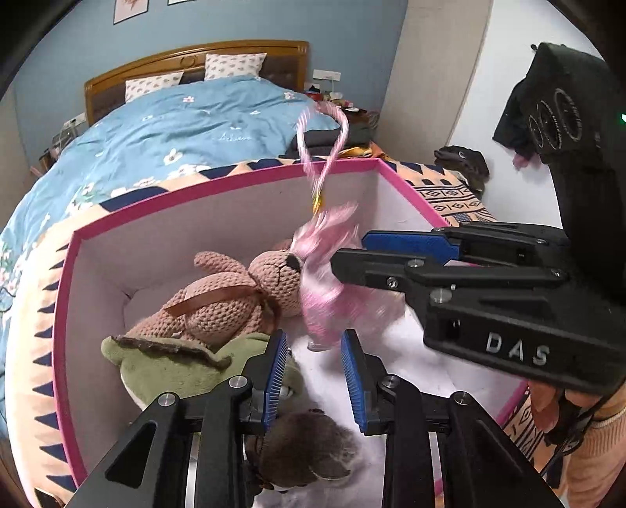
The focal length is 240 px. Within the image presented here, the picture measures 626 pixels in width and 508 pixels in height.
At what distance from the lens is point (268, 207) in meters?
0.207

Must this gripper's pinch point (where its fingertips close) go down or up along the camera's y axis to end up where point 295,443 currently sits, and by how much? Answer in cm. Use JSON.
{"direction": "down", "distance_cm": 6.6}

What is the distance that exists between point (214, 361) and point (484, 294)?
0.134m

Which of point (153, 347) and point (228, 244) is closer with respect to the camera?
point (153, 347)

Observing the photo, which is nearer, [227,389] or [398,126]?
[227,389]

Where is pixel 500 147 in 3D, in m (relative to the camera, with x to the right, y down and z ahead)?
(1.182, -0.818, 1.024)

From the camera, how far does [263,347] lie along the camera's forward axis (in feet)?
0.475

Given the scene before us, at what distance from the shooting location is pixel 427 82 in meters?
1.300

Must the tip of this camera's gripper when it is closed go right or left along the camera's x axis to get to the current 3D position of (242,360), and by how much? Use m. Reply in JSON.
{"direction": "left", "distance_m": 0.043}

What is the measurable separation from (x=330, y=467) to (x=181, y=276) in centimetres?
21.2

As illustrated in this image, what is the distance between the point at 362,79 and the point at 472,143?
1.142 meters

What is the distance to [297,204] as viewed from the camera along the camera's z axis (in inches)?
8.63

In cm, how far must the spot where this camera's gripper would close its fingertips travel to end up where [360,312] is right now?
3.2

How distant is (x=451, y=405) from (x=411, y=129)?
7.273 ft

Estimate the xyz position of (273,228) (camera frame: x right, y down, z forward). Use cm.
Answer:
(-4.0, -4.5, 22.8)

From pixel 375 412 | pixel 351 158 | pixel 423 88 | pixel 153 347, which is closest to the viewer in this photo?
pixel 375 412

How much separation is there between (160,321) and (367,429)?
6.51 inches

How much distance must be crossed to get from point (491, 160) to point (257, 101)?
150.5 cm

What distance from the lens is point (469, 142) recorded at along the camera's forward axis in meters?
1.241

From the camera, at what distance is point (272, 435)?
0.123m

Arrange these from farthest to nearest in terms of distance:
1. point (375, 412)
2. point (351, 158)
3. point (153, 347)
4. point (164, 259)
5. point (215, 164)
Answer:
1. point (351, 158)
2. point (215, 164)
3. point (164, 259)
4. point (153, 347)
5. point (375, 412)

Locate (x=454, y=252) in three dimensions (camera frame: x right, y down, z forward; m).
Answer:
(0.076, -0.013, 0.116)

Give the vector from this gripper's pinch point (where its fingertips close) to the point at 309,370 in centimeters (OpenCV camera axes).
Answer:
(-0.5, 4.7, 6.5)

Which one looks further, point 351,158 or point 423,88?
point 423,88

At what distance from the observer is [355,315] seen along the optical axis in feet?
0.458

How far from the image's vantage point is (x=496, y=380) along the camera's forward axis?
141 mm

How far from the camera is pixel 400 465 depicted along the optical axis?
43mm
